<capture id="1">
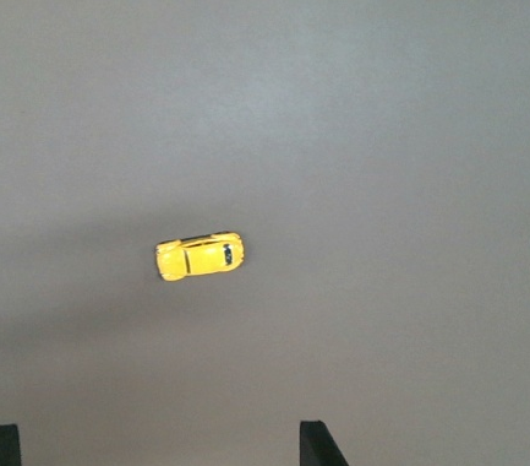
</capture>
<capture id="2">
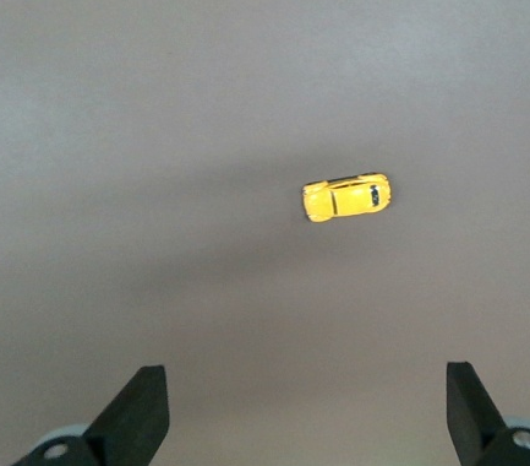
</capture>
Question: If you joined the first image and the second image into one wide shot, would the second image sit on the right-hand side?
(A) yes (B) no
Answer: B

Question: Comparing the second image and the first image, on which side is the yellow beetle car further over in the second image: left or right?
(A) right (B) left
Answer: A

